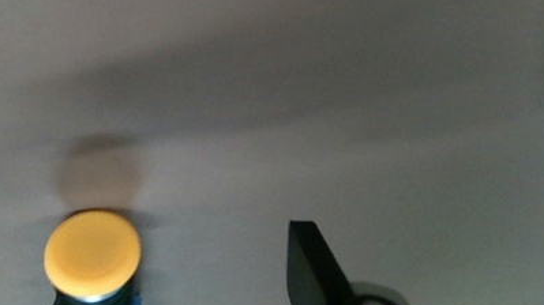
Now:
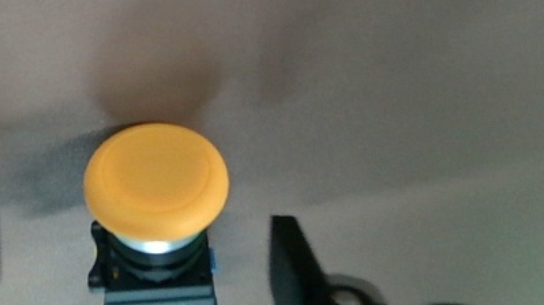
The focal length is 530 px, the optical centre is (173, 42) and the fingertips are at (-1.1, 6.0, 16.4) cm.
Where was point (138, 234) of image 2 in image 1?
[79, 290]
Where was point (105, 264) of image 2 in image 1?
out of view
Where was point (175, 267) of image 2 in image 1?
out of view
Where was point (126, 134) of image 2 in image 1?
[71, 220]
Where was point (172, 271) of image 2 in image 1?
out of view
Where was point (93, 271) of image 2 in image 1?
out of view
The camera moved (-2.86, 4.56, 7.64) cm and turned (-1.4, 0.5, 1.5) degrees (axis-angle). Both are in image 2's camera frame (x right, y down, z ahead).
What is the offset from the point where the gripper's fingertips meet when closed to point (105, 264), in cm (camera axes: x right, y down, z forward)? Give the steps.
Same point in image 1: out of view, so can't triangulate
Depth ≈ 15.2 cm
Right of the camera = (x - centre x) · depth / focal length = (105 - 173) · 15.2 / 530 = -2.0 cm
Down from the camera = (y - centre y) · depth / focal length = (264 - 42) · 15.2 / 530 = 6.4 cm
From the fingertips = (right, down, depth) - fingertips = (-2.0, 6.4, 15.2) - (-1.1, 6.0, 16.4) = (-0.9, 0.4, -1.2) cm
If I closed now, would that point be between the fingertips? yes
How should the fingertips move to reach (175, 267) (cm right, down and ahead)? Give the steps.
Same point in image 1: out of view, so can't triangulate
Depth ≈ 14.5 cm
Right of the camera = (x - centre x) · depth / focal length = (175 - 173) · 14.5 / 530 = 0.1 cm
Down from the camera = (y - centre y) · depth / focal length = (267 - 42) · 14.5 / 530 = 6.2 cm
From the fingertips = (right, down, depth) - fingertips = (0.1, 6.2, 14.5) - (-1.1, 6.0, 16.4) = (1.2, 0.2, -1.9) cm
If I closed now, would that point be between the fingertips? yes
